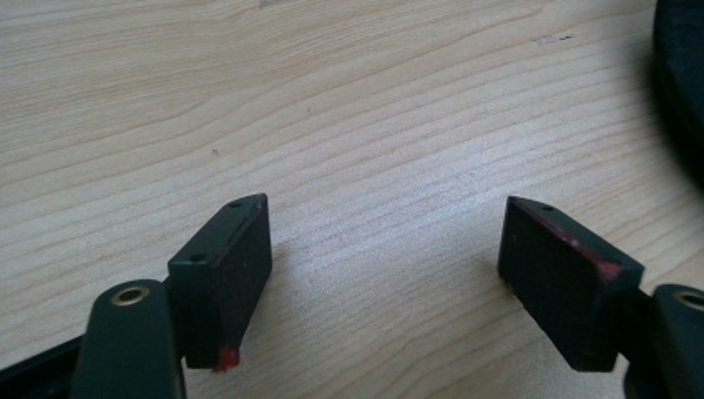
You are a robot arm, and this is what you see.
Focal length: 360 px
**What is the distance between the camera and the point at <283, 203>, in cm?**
About 16.3 cm.

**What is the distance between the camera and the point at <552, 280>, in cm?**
About 8.9 cm.

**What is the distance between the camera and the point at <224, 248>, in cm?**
About 7.6 cm.

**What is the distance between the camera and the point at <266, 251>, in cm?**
About 11.5 cm.

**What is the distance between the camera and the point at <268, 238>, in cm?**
About 11.7 cm.

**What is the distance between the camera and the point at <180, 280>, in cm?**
About 7.1 cm.

